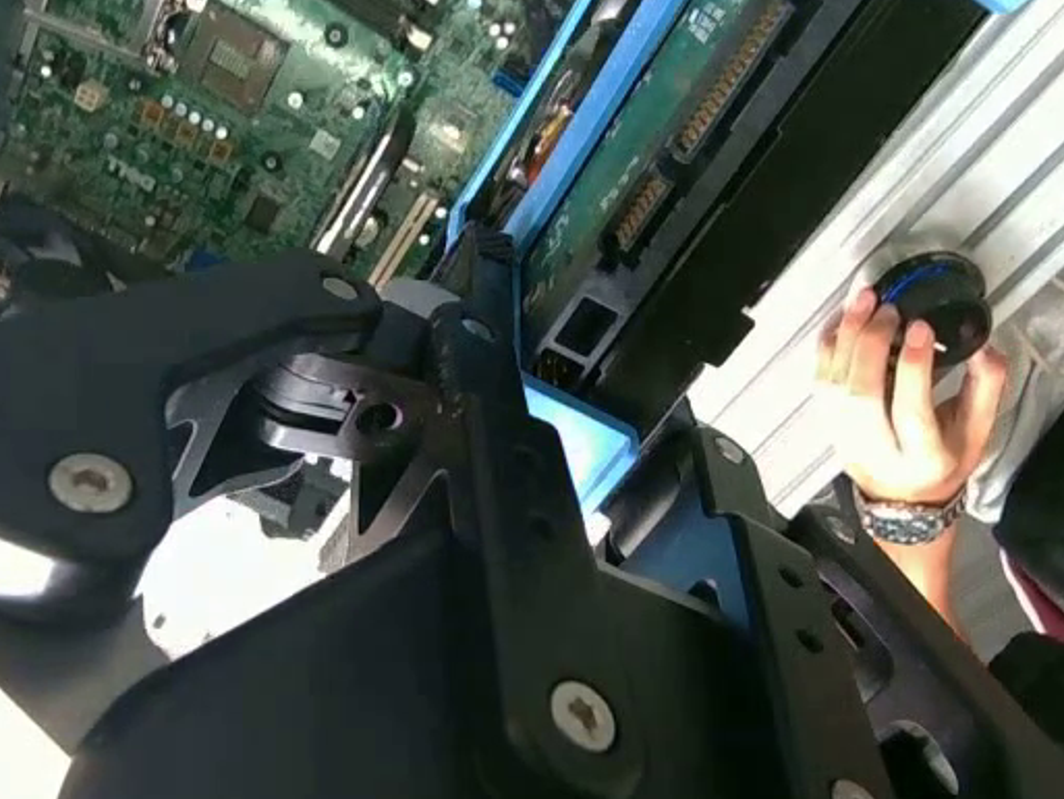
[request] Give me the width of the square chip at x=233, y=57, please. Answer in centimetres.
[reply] 4.1 cm
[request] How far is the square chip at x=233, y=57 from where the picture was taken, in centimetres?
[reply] 39.9 cm
